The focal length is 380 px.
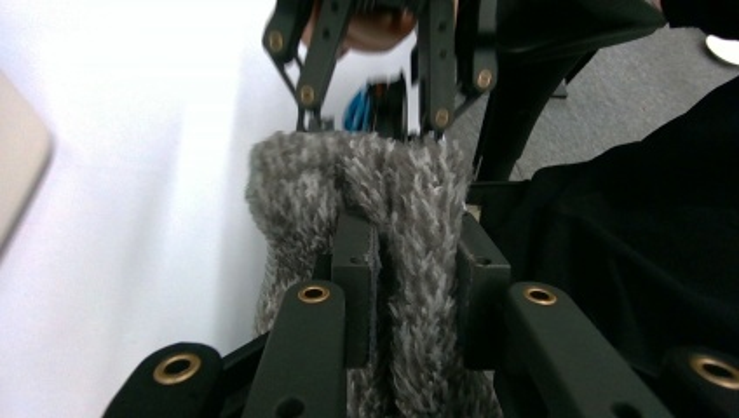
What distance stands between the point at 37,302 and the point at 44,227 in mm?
51

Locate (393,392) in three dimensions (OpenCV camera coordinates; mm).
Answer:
(5, 43, 89)

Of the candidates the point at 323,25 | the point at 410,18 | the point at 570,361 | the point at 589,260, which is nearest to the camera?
the point at 570,361

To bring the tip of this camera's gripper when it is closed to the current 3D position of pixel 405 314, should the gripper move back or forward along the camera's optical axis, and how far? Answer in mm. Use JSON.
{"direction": "back", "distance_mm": 31}

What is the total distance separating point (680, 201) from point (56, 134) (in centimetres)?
50.2

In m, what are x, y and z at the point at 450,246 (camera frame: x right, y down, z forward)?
(0.018, 0.008, 0.083)

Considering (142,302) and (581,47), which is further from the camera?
(581,47)

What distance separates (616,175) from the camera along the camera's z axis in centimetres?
41.1

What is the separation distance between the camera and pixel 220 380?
0.059 metres

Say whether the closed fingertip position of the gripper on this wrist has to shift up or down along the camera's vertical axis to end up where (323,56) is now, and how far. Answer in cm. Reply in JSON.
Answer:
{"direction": "up", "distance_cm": 6.5}

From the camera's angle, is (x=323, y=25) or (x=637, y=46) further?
(x=637, y=46)

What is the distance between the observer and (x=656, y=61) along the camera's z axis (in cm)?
153.0

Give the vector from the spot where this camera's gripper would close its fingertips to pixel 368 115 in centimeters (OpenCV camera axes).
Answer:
(-1.0, -4.7, 4.8)

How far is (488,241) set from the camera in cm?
8.6

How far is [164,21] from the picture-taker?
0.349 m

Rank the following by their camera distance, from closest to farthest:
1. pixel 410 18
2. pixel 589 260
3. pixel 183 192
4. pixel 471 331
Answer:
pixel 471 331 < pixel 410 18 < pixel 183 192 < pixel 589 260

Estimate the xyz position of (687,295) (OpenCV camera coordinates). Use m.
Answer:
(0.225, 0.061, 0.265)

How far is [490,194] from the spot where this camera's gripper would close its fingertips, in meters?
0.379

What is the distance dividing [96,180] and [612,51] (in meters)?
1.842

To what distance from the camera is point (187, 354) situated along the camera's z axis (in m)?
0.060

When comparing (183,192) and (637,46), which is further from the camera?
(637,46)

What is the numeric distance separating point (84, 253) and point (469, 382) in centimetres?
25.7

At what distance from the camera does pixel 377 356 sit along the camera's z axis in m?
0.090

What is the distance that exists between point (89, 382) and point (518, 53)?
1.336 feet

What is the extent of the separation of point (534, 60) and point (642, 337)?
258mm

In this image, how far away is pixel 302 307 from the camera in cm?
6.7

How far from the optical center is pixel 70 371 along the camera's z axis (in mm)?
207
